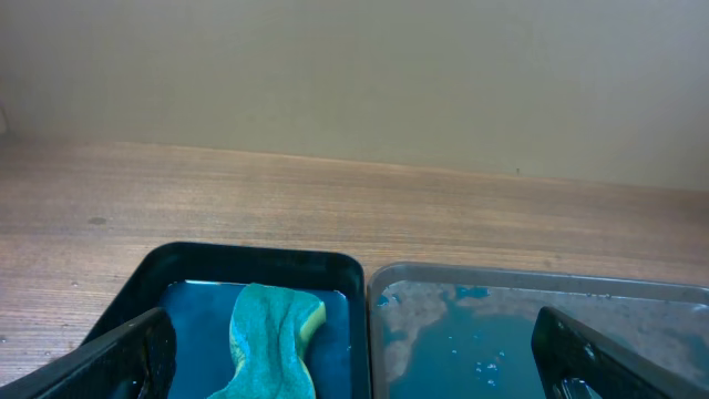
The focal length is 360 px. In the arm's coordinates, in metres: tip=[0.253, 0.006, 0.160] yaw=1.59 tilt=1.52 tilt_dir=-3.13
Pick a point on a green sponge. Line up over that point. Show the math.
Green sponge: at (271, 339)
Where the gripper would land: below the image
Error right in the image ≈ -0.043 m
Error up in the image ≈ 0.108 m
Image right, in the arm's axes = (cos(yaw), sin(yaw)) = (cos(1.59), sin(1.59)) = (-0.019, 1.000)
Image up, in the arm's axes = (-sin(yaw), cos(yaw)) = (-1.000, -0.019)
Move = error right · image right + error up · image up = -0.043 · (-0.019, 1.000) + 0.108 · (-1.000, -0.019) = (-0.107, -0.045) m
Goal = tip + move = (0.253, 0.006) + (-0.107, -0.045) = (0.146, -0.039) m
Length of the move = √((-0.107)² + (-0.045)²) = 0.116 m
Lined up before moving (within 0.02 m)? 0.116 ≥ 0.02, so no
